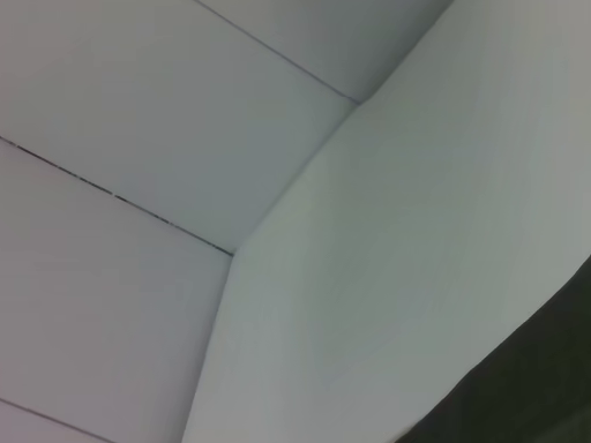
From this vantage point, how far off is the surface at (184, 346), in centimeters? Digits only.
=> 111.1
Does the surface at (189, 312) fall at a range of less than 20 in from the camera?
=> no
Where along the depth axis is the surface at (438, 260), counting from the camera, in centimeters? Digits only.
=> 59.0
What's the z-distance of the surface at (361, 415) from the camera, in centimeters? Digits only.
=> 57.9
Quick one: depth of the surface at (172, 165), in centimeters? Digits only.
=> 112.0
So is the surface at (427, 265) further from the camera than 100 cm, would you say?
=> no
